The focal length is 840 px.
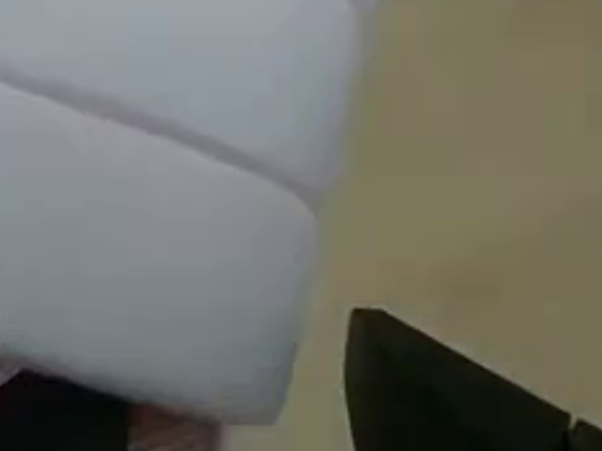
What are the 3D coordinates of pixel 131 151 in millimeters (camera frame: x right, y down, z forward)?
(-16, -7, 80)

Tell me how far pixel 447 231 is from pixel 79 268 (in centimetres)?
9.4

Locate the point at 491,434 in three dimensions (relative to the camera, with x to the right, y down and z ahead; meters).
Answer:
(0.015, 0.017, 0.075)

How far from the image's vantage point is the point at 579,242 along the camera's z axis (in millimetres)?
179

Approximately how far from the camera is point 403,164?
0.158 metres

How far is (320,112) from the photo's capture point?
9.4 cm

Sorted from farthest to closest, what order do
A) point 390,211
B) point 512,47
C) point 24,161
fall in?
1. point 512,47
2. point 390,211
3. point 24,161

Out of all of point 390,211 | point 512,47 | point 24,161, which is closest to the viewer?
point 24,161

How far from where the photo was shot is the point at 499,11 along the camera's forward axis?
0.190 m

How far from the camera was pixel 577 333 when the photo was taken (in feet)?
0.555

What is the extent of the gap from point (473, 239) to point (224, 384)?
87 millimetres

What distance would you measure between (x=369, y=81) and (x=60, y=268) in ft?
0.317

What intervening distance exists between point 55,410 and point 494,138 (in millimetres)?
123

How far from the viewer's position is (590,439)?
0.077 metres

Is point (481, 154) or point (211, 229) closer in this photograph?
point (211, 229)

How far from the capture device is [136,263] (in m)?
0.080

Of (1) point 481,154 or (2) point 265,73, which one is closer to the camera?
(2) point 265,73

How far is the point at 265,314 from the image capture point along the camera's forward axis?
89mm

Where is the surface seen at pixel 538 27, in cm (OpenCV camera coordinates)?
(5.1, -4.4, 19.6)

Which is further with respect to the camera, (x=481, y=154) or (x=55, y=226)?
(x=481, y=154)

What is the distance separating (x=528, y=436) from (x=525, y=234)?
99 millimetres

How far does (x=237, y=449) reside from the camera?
0.121 meters
